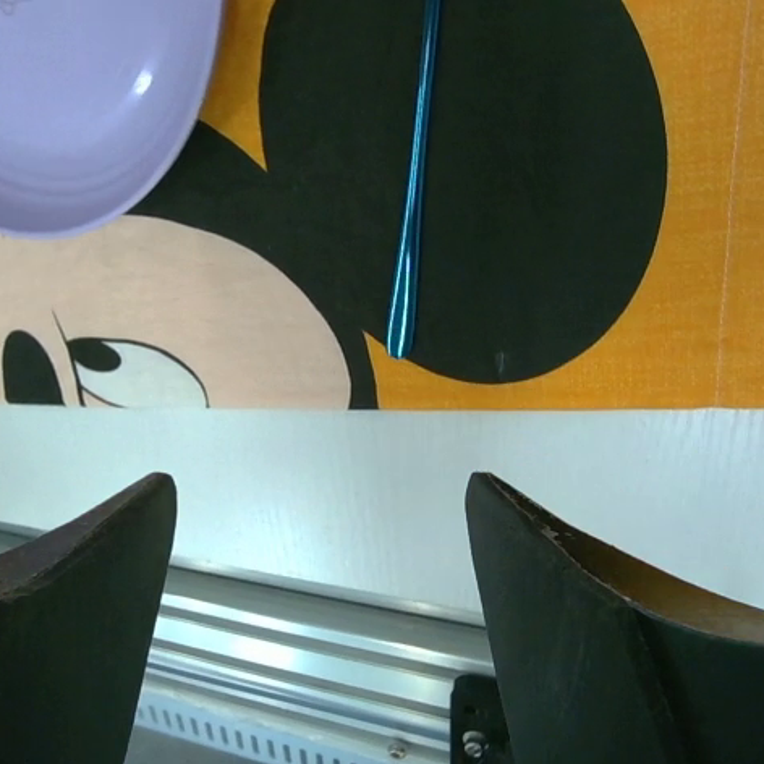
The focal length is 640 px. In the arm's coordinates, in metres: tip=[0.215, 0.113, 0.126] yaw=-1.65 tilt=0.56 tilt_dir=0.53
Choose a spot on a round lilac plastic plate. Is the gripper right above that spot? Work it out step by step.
Round lilac plastic plate: at (34, 114)
Going straight down, the gripper lands at: (423, 331)
Offset right in the image ≈ -0.169 m
Offset up in the image ≈ 0.077 m
Image right, in the arm's axes = (cos(yaw), sin(yaw)) = (cos(-1.65), sin(-1.65)) = (-0.079, -0.997)
Image up, in the arm's axes = (-sin(yaw), cos(yaw)) = (0.997, -0.079)
Move = offset right * image right + offset up * image up = -0.169 * (-0.079, -0.997) + 0.077 * (0.997, -0.079) = (0.090, 0.162) m
Goal = tip + move = (0.215, 0.113) + (0.090, 0.162) = (0.305, 0.275) m
Distance to move = sqrt(0.090^2 + 0.162^2) = 0.185 m
Lined up (within 0.02 m)? 0.185 >= 0.02, so no
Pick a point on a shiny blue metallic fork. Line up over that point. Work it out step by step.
Shiny blue metallic fork: at (405, 282)
Going straight down, the gripper lands at: (423, 331)
Offset right in the image ≈ -0.008 m
Offset up in the image ≈ 0.019 m
Image right, in the arm's axes = (cos(yaw), sin(yaw)) = (cos(-1.65), sin(-1.65)) = (-0.079, -0.997)
Image up, in the arm's axes = (-sin(yaw), cos(yaw)) = (0.997, -0.079)
Move = offset right * image right + offset up * image up = -0.008 * (-0.079, -0.997) + 0.019 * (0.997, -0.079) = (0.020, 0.006) m
Goal = tip + move = (0.215, 0.113) + (0.020, 0.006) = (0.235, 0.119) m
Distance to move = sqrt(0.020^2 + 0.006^2) = 0.021 m
Lined up before moving (within 0.02 m)? 0.021 >= 0.02, so no
